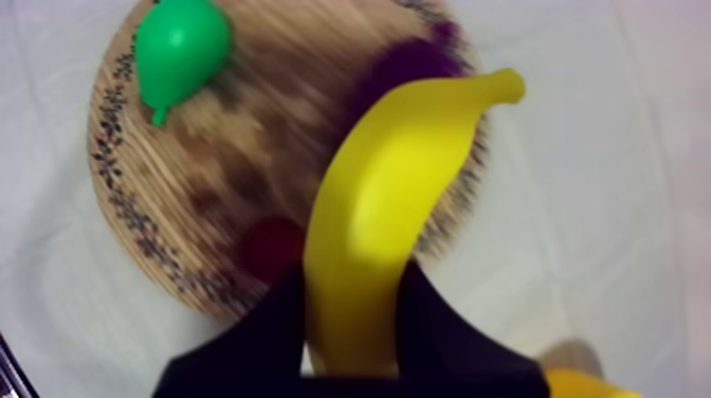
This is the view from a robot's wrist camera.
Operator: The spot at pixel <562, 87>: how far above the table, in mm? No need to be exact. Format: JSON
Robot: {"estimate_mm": 0}
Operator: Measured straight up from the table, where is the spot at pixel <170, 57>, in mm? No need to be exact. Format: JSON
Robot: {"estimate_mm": 50}
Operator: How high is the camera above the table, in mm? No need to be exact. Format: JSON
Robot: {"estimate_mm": 298}
